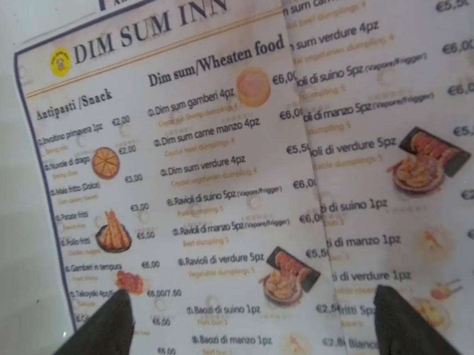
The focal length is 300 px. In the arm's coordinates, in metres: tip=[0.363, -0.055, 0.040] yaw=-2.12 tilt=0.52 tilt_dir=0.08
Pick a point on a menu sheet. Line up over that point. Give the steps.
Menu sheet: at (177, 165)
Going straight down, the gripper lands at: (280, 267)
Offset right in the picture ≈ -0.044 m
Offset up in the picture ≈ 0.038 m
Picture right, in the arm's axes = (cos(yaw), sin(yaw)) = (cos(-2.12), sin(-2.12)) = (-0.522, -0.853)
Picture up, in the arm's axes = (-sin(yaw), cos(yaw)) = (0.853, -0.522)
Move = offset right * picture right + offset up * picture up = -0.044 * (-0.522, -0.853) + 0.038 * (0.853, -0.522) = (0.055, 0.018) m
Goal = tip + move = (0.363, -0.055) + (0.055, 0.018) = (0.418, -0.037) m
Length of the move = sqrt(0.055^2 + 0.018^2) = 0.058 m
Lined up before moving (within 0.02 m)? 0.058 >= 0.02, so no
